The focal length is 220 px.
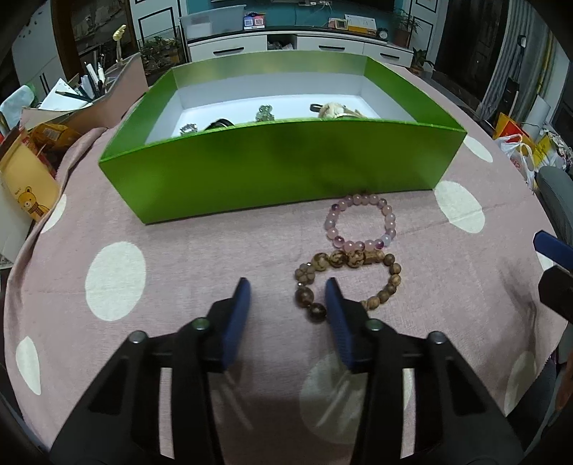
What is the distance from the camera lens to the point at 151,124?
17.1 cm

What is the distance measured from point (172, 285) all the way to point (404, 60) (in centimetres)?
248.1

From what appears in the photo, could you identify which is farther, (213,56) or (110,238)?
(213,56)

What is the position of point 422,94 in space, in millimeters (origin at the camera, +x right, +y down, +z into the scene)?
(136, -133, 160)

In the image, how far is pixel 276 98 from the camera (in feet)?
0.885

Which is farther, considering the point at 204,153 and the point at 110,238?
the point at 110,238

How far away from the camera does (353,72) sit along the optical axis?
0.251 meters

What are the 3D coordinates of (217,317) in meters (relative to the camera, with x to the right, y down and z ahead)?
(-0.029, 0.038, 0.084)

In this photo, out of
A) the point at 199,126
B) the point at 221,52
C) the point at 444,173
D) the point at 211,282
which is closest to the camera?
the point at 211,282

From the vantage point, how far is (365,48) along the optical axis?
4.479ft

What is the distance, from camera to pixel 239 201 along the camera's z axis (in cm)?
15.8

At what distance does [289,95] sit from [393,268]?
267 millimetres

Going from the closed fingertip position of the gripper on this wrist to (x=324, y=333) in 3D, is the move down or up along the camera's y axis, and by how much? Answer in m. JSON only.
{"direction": "down", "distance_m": 0.029}

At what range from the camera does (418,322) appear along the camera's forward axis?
0.390 feet

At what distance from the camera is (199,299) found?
129 mm

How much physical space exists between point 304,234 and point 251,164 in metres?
0.061

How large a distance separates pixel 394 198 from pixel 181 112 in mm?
289

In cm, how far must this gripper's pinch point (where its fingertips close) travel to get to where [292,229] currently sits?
4.3

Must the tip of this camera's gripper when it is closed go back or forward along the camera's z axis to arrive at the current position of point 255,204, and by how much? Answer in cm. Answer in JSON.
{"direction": "forward", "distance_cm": 3.3}

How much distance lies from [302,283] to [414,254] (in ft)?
0.293

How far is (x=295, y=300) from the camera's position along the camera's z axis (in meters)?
0.130

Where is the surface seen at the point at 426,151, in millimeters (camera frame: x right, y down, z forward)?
(108, -58, 137)

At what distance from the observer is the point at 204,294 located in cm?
13.1

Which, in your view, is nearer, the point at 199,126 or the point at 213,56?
the point at 199,126

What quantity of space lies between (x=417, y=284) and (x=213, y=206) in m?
0.160

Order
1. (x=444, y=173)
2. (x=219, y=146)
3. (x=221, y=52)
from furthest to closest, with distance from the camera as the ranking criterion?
(x=221, y=52) > (x=444, y=173) > (x=219, y=146)

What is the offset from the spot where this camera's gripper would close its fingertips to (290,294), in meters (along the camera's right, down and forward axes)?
(0.003, 0.008, 0.002)
